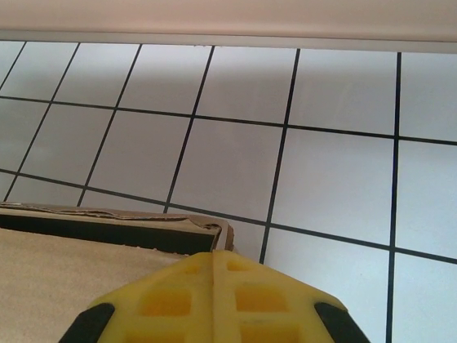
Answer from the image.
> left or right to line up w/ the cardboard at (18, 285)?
Left for the cardboard at (18, 285).
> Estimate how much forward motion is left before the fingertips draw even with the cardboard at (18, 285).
Still 4.1 cm.
